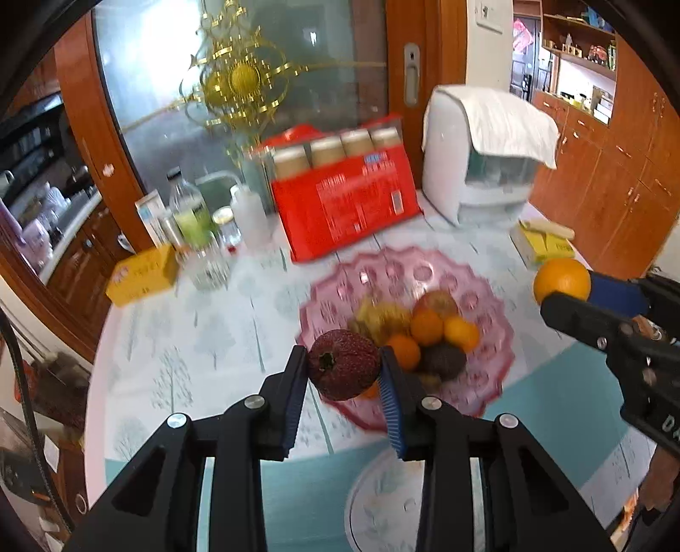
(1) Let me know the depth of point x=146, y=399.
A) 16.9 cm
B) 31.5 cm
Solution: B
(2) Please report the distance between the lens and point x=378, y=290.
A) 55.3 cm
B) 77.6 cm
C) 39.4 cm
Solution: C
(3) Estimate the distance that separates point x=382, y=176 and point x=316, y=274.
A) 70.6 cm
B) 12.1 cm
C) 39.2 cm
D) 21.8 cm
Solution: D
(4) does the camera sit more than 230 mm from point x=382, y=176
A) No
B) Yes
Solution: B
